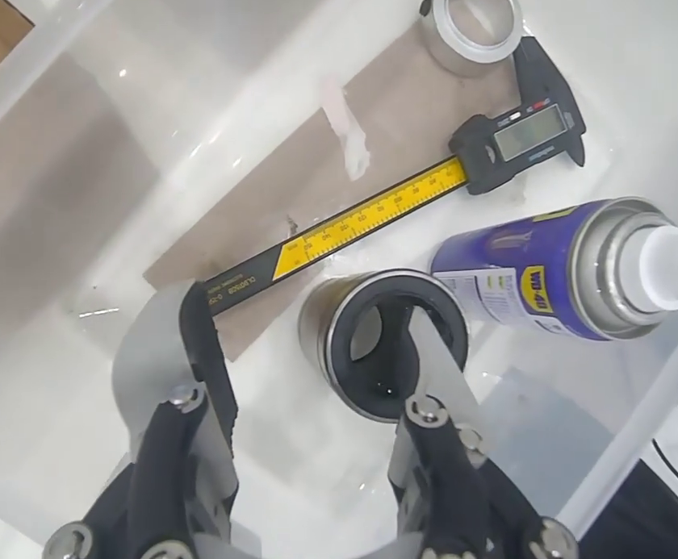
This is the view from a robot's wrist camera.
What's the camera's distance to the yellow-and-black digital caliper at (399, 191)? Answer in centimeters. 19.5
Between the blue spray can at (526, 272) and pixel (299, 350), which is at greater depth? pixel (299, 350)
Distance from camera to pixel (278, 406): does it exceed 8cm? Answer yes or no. Yes
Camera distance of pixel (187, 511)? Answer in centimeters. 6.5
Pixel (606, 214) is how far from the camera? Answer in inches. 4.7
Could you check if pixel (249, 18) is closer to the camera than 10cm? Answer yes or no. No
